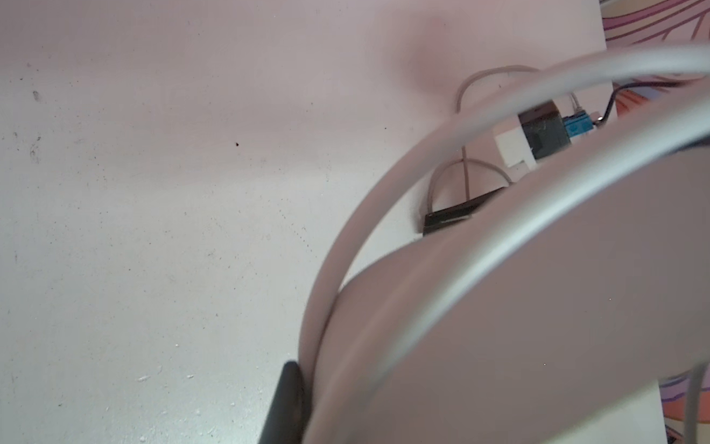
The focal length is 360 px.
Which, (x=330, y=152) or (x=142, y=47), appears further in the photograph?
(x=330, y=152)

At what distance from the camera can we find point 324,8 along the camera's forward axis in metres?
0.313

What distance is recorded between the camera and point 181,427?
24.7 cm

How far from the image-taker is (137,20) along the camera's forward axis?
22.3 cm

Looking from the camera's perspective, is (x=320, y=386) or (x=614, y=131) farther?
(x=320, y=386)

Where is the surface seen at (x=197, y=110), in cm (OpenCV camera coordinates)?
(-11.7, -7.7, 24.8)

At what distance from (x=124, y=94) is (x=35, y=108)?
0.051 meters

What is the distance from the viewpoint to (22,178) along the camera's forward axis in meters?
0.190

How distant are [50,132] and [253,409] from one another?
0.227 metres

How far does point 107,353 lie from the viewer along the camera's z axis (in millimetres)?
220

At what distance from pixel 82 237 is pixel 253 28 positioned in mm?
192

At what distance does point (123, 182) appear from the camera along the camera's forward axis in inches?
8.71

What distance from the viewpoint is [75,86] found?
0.203 m

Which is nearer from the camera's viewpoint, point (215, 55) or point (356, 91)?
point (215, 55)

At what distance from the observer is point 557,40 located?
544 mm

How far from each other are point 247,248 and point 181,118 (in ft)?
0.339

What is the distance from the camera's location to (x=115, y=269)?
0.723 ft

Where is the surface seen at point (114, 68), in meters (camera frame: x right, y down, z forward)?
(-0.163, -0.097, 0.216)

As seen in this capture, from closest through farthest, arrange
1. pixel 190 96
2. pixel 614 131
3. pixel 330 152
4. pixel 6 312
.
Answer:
pixel 614 131, pixel 6 312, pixel 190 96, pixel 330 152

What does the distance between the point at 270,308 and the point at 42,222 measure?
162 millimetres

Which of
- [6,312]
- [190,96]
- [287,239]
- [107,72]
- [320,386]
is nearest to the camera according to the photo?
[320,386]

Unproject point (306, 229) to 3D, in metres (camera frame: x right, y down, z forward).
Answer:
(-0.042, 0.005, 0.303)

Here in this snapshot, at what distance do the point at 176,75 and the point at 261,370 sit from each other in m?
0.216
